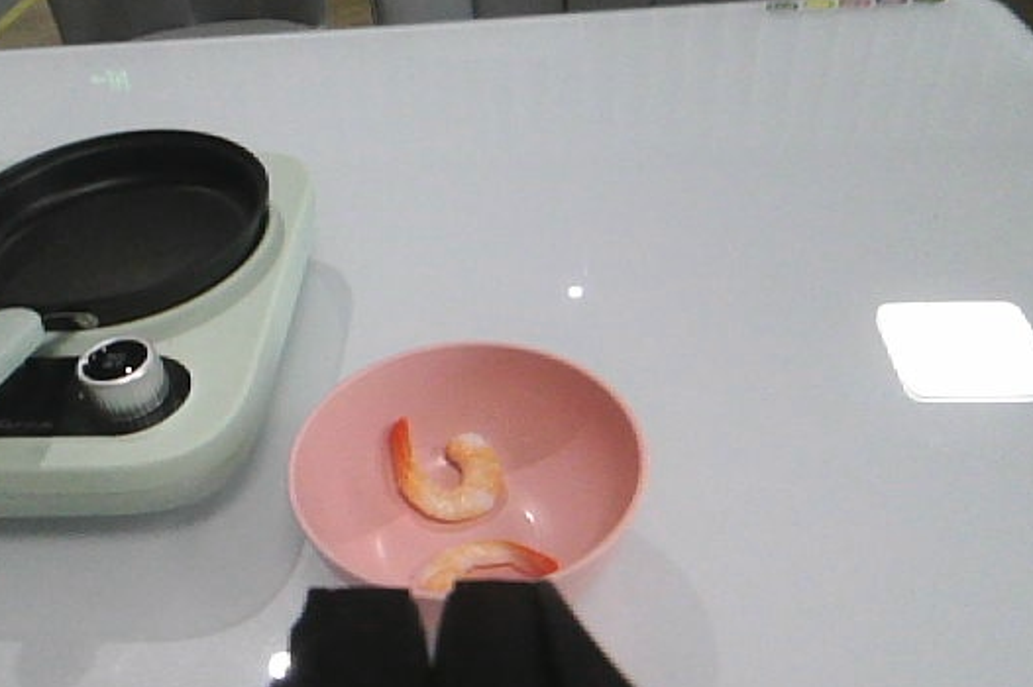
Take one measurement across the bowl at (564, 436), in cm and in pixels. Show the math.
Actual size ≈ 13.0 cm
Edges: (289, 471), (643, 471)
Size in pixels = 643 − 289 = 354 px
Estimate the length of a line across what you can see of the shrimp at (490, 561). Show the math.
Actual size ≈ 4.7 cm
Edges: (421, 574), (541, 553)
Size in pixels = √((541 − 421)² + (574 − 553)²) = 122 px
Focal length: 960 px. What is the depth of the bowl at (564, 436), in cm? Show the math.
Distance from the camera = focal length × actual size / size in pixels = 960 × 13.0 / 354 = 35.3 cm
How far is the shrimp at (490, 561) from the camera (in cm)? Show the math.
Distance from the camera = focal length × actual size / size in pixels = 960 × 4.7 / 122 = 37.0 cm
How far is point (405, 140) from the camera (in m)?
0.670
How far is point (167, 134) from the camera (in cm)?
53.7
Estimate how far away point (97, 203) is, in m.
0.530
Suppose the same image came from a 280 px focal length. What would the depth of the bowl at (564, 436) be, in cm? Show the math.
Distance from the camera = focal length × actual size / size in pixels = 280 × 13.0 / 354 = 10.3 cm
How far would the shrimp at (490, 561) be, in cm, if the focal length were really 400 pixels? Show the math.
Distance from the camera = focal length × actual size / size in pixels = 400 × 4.7 / 122 = 15.4 cm
